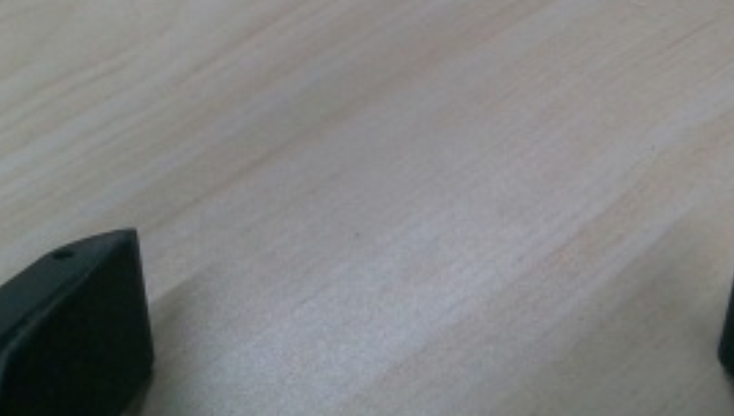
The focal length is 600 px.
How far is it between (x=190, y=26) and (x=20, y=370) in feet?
0.303

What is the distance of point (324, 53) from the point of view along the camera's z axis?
12.9cm

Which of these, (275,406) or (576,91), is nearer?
(275,406)

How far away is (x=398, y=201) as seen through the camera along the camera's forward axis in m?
0.113

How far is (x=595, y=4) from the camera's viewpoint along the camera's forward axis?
134 mm

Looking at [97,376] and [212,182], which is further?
[212,182]

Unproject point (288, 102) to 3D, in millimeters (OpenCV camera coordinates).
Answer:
(-16, -22, 124)

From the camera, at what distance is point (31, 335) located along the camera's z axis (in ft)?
0.203

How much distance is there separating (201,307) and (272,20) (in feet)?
0.218

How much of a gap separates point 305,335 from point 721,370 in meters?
0.071

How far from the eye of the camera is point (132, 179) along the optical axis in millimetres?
116

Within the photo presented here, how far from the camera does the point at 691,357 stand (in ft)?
0.326

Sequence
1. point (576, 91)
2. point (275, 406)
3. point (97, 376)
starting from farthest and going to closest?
point (576, 91) → point (275, 406) → point (97, 376)

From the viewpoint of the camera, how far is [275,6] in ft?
0.443

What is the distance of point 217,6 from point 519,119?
0.072m

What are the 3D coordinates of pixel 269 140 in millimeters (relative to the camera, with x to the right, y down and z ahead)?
(-19, -13, 119)

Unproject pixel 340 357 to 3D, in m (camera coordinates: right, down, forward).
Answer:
(-0.004, 0.025, 0.100)

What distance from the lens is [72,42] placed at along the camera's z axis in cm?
13.1

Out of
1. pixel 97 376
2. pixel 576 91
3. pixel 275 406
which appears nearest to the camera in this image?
pixel 97 376

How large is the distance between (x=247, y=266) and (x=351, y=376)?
27 millimetres

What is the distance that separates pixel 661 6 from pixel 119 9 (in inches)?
4.85

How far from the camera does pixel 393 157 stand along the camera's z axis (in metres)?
0.117

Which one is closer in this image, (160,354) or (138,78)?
(160,354)
